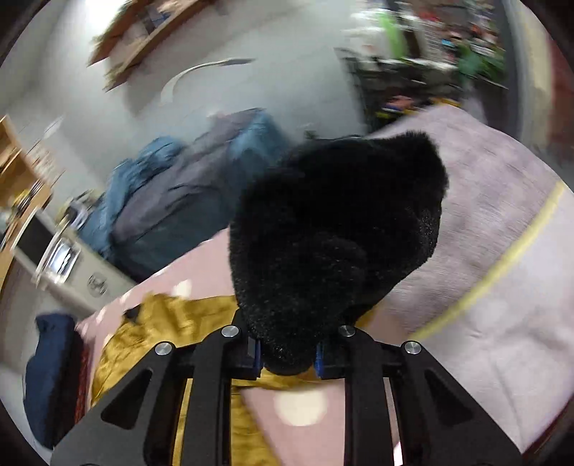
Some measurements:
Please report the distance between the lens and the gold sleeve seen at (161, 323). Around 39.7 cm.
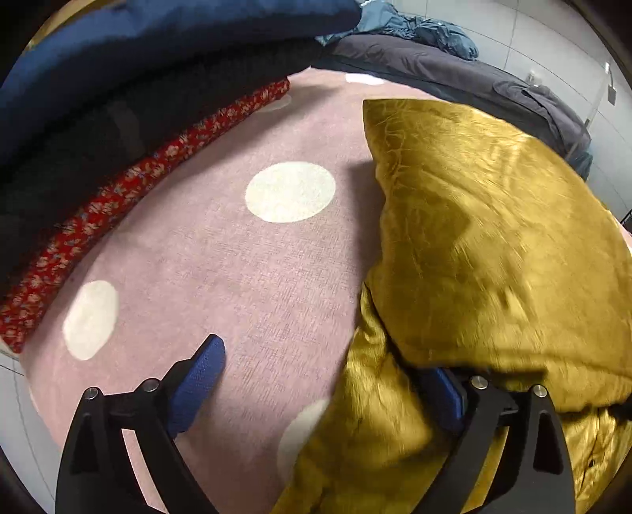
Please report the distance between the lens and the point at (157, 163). Around 17.6 cm.
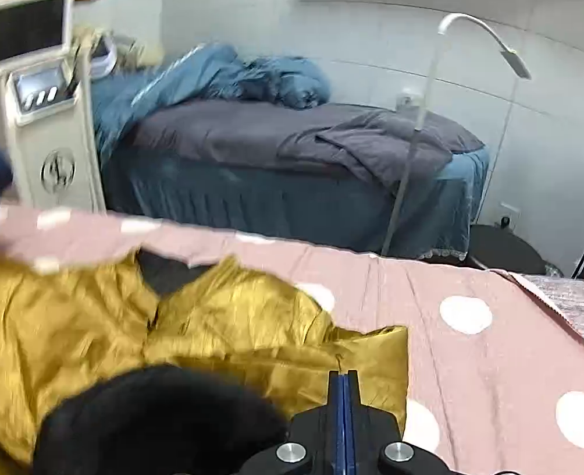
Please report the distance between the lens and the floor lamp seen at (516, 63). Around 83.8 cm.
